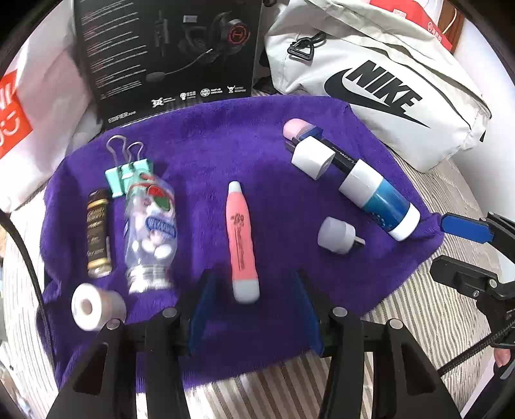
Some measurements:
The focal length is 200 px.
depth check: the white charger cube seen at column 312, row 157 vs the pink marker seen at column 245, row 282, which is farther

the white charger cube

How distant is the purple towel seen at column 202, row 147 from the pink marker seen at column 245, row 282? Roughly is fine.

13 cm

